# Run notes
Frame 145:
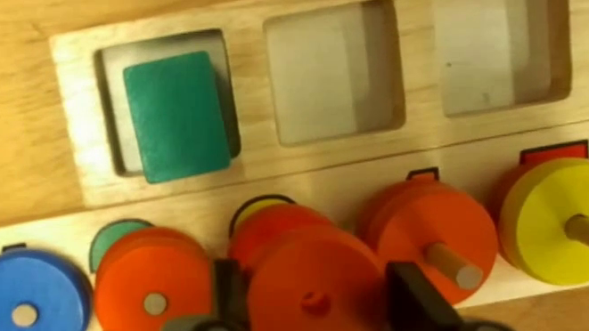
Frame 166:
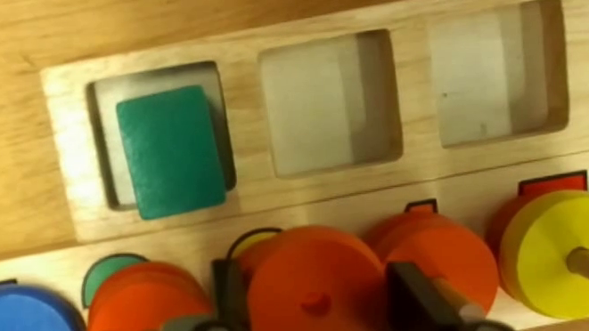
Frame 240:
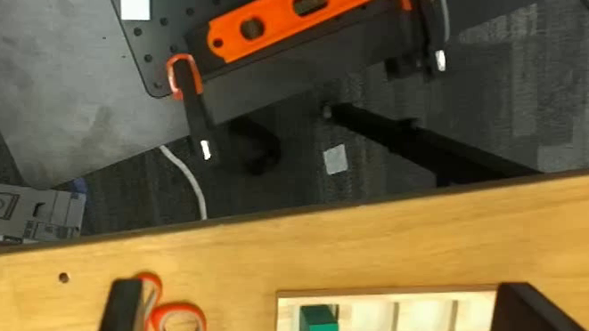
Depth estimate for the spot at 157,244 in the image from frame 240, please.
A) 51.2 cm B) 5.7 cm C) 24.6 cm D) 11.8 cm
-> A
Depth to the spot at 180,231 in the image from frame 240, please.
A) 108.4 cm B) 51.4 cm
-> B
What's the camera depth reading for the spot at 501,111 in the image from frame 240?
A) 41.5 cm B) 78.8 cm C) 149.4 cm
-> C
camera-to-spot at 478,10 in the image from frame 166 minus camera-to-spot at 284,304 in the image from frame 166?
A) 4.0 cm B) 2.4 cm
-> A
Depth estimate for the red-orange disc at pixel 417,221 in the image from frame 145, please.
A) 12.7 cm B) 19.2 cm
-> B
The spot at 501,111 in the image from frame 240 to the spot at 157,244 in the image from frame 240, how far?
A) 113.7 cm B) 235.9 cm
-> A
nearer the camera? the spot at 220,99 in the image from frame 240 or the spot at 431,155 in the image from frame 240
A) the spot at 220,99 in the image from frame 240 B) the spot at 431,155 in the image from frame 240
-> A
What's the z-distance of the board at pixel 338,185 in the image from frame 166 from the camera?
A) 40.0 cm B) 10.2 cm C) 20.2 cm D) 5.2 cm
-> C
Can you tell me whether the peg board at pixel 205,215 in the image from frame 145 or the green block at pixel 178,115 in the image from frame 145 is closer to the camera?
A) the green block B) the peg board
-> A
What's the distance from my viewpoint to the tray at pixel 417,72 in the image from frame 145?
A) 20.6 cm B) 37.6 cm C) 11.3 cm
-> A
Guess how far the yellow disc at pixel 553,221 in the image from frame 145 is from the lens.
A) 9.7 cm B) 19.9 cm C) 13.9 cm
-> B
